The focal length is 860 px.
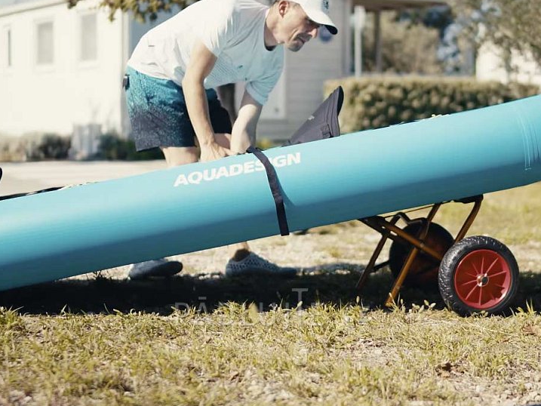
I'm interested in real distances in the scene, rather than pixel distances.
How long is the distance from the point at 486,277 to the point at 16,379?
2.45 metres

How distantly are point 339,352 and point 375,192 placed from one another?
0.90 m

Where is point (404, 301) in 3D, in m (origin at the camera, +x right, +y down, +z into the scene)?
(0.79, 0.58, 5.04)

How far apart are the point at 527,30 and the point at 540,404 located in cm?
1247

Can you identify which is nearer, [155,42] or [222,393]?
[222,393]

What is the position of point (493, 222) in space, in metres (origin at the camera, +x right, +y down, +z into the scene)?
(2.26, 0.20, 8.59)

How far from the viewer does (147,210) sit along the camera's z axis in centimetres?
436

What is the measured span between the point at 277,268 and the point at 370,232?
2.78m

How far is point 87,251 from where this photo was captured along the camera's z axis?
4380mm

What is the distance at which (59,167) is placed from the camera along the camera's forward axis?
1494cm

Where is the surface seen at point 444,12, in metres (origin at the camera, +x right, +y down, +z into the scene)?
(8.14, -8.94, 39.82)

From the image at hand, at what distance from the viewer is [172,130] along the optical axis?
5.22 meters

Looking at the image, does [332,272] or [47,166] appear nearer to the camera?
[332,272]

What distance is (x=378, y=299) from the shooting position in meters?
5.07

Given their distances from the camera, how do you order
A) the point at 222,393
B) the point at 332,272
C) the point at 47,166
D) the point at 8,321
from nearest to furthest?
the point at 222,393 < the point at 8,321 < the point at 332,272 < the point at 47,166

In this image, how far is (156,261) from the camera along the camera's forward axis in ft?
18.7

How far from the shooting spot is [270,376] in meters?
3.58

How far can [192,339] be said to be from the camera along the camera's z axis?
4075 mm

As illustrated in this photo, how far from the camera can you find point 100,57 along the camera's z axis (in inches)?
720

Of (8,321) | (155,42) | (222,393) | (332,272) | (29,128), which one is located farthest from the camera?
(29,128)

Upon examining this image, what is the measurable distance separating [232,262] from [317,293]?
0.93 meters

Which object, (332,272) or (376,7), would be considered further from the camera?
(376,7)

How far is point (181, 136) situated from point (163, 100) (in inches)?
9.4
